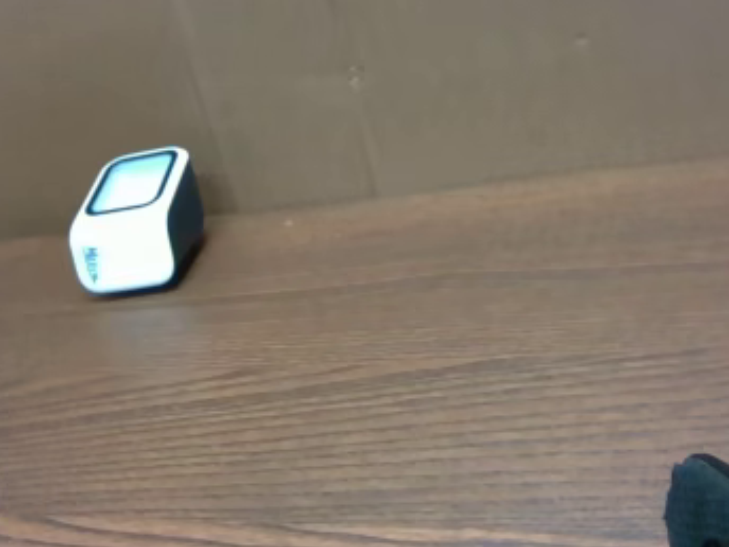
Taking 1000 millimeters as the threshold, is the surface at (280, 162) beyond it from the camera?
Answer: No
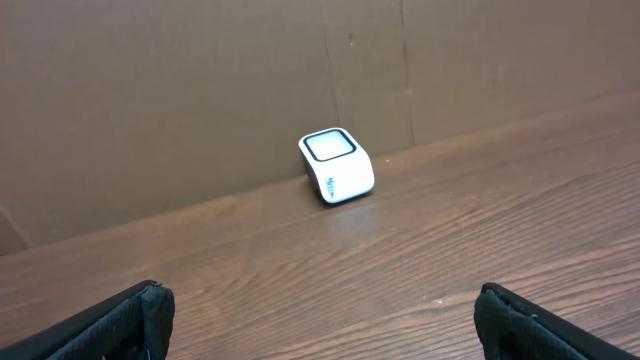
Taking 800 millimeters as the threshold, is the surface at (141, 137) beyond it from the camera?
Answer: No
